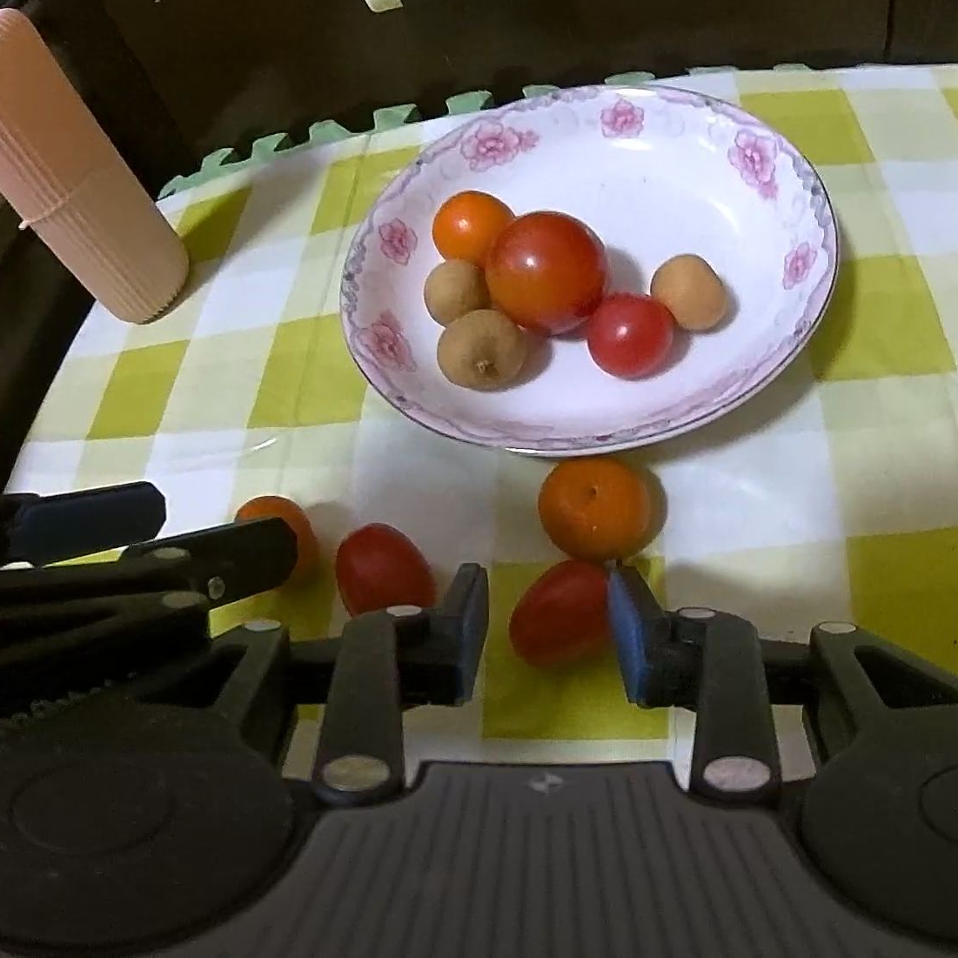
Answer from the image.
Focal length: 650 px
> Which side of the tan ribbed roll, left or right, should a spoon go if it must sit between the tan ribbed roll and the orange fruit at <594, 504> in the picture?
Right.
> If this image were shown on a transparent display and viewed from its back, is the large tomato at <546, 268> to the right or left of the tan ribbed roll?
Left.
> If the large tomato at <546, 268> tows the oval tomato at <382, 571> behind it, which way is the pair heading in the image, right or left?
Right.
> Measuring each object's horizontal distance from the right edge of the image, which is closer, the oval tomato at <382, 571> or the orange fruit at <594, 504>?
The orange fruit.
